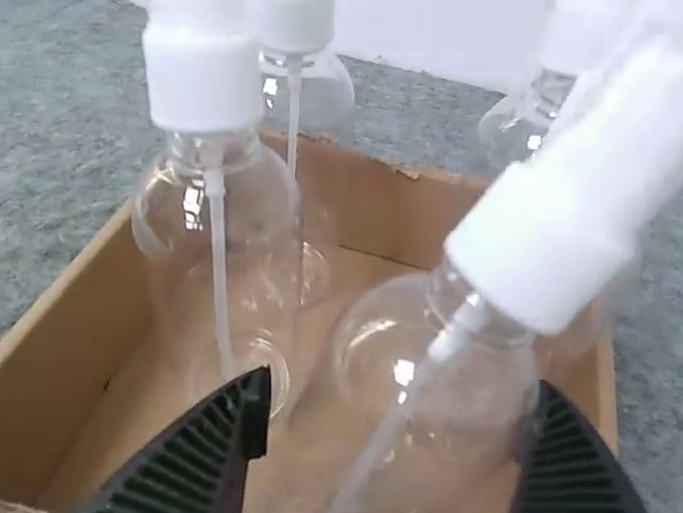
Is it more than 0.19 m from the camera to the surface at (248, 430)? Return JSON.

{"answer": false}

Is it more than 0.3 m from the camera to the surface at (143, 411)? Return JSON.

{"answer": false}

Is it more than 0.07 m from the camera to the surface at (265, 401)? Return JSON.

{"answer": true}

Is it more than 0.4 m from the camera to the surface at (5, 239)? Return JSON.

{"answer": false}

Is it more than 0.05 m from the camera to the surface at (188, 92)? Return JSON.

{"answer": true}

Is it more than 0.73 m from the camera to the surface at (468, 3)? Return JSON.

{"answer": false}

